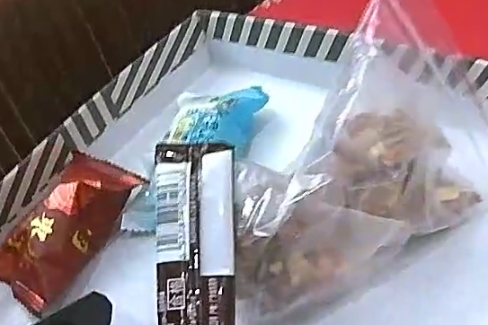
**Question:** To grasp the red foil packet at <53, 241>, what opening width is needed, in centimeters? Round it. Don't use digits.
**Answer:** Three centimetres

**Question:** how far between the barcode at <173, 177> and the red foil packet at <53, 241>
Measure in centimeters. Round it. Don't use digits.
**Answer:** Seven centimetres

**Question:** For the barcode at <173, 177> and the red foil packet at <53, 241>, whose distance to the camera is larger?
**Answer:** The red foil packet

